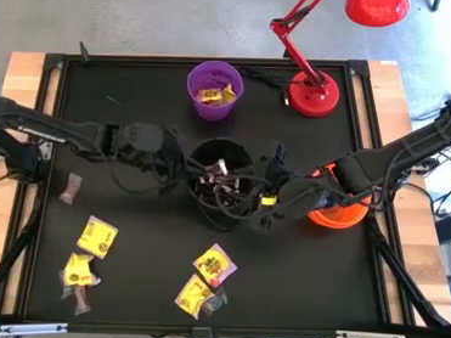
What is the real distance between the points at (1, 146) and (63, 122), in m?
0.18
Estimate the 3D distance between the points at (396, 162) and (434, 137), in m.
0.07
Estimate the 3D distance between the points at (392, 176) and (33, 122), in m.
0.78
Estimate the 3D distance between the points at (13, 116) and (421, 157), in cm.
81.3
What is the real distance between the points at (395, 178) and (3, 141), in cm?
87.5
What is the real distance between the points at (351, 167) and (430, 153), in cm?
26.0
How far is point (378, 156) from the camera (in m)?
0.65
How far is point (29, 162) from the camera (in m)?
0.90
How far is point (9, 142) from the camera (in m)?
0.84
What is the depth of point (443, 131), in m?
0.64
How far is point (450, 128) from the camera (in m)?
0.64
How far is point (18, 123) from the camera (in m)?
0.69
